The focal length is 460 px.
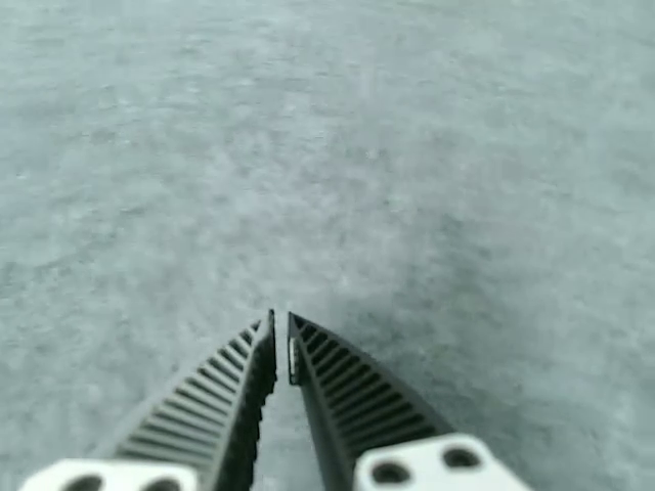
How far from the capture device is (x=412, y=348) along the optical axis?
188mm

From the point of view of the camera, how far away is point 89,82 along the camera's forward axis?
0.862ft

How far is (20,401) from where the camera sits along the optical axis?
18.2cm

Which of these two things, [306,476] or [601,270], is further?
[601,270]

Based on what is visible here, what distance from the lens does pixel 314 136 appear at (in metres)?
0.24

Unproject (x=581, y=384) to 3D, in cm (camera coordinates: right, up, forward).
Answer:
(10.0, -5.4, 18.0)

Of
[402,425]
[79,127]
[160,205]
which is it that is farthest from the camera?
[79,127]

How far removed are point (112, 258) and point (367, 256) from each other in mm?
116

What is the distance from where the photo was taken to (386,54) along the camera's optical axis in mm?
269

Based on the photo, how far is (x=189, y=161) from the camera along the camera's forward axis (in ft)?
0.77

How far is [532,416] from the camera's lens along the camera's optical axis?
0.17 m

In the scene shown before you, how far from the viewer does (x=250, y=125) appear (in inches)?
9.68

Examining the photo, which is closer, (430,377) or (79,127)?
(430,377)

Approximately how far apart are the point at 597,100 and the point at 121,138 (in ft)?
0.83

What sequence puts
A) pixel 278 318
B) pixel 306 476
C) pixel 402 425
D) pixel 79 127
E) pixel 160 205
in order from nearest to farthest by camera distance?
pixel 402 425
pixel 306 476
pixel 278 318
pixel 160 205
pixel 79 127

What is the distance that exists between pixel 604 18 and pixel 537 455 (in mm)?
260

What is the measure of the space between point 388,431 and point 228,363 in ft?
0.12

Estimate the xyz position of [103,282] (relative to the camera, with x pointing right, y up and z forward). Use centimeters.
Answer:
(-9.8, -1.6, 20.5)

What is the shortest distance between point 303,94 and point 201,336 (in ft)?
0.47

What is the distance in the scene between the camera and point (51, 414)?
17.9 centimetres

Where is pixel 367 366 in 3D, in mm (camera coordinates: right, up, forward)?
(9, -27, 102)

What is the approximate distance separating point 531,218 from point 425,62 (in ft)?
0.36

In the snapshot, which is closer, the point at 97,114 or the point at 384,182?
the point at 384,182
